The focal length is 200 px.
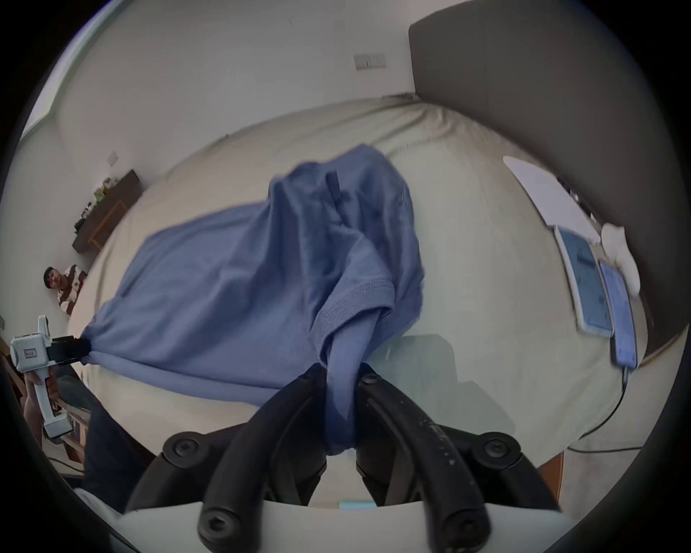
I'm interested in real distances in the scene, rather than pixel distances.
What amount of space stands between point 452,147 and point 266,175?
1.375 ft

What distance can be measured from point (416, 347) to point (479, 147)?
1.572 feet

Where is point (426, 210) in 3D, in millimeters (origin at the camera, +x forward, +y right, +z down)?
(243, 105, -87)

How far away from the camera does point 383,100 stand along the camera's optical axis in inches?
31.10

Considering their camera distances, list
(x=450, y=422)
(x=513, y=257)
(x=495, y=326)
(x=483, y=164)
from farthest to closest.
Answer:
(x=483, y=164) > (x=513, y=257) > (x=495, y=326) > (x=450, y=422)

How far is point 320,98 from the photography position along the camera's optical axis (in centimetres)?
91.9

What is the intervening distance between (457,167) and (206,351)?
0.444m

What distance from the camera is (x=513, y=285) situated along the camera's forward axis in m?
0.165

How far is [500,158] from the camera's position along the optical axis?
1.001ft

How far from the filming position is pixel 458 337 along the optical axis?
0.501 ft

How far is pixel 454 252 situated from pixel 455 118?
0.662 m

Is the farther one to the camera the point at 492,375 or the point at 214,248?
the point at 214,248

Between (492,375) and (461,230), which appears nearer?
(492,375)

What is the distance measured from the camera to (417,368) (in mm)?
148

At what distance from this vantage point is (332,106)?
0.851 metres

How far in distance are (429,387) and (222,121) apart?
5.338ft

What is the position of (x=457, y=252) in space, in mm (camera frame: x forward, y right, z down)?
(198, 120, -26)

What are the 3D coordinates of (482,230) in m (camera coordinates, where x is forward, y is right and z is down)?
(0.209, 0.166, -0.057)

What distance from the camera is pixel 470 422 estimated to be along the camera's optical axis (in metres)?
0.111

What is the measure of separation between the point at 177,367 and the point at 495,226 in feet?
1.273

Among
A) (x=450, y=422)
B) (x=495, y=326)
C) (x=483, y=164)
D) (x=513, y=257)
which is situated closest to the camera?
(x=450, y=422)

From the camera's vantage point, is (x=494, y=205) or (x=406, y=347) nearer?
(x=406, y=347)

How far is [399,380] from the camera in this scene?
0.477 ft
